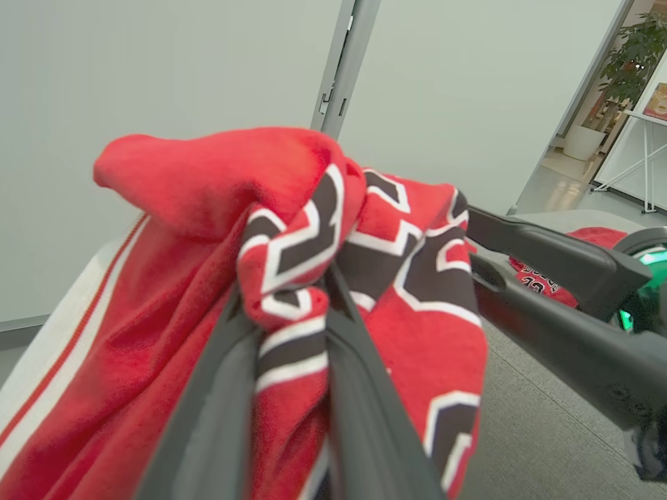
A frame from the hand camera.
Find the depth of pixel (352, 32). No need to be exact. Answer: 71cm
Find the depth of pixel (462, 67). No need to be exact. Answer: 94cm
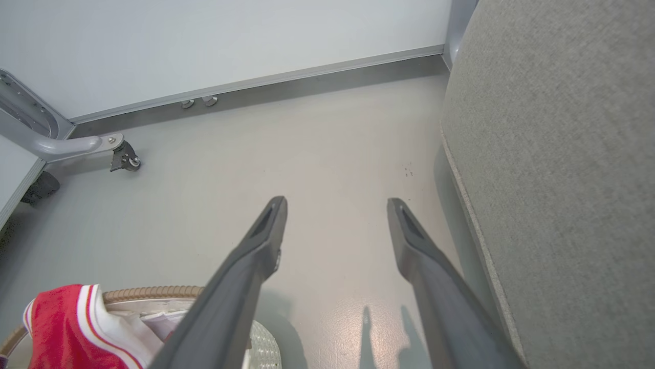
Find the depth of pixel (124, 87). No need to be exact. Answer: 56cm
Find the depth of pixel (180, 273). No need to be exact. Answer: 42cm
